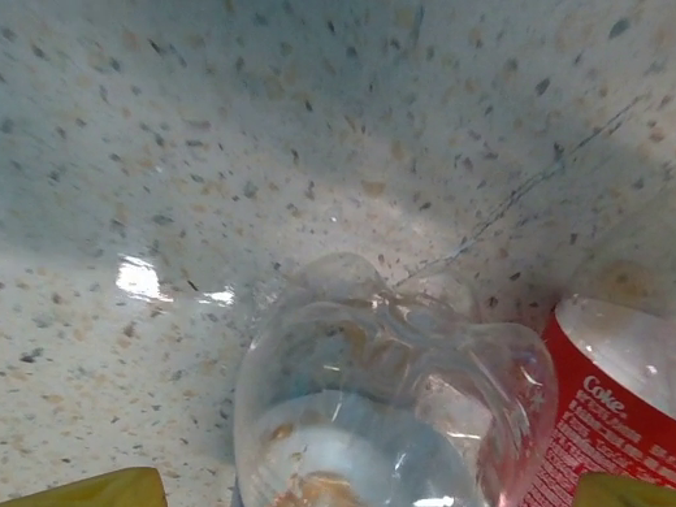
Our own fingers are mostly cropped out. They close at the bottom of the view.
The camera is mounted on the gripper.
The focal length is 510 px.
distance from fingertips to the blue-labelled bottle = 1.1 centimetres
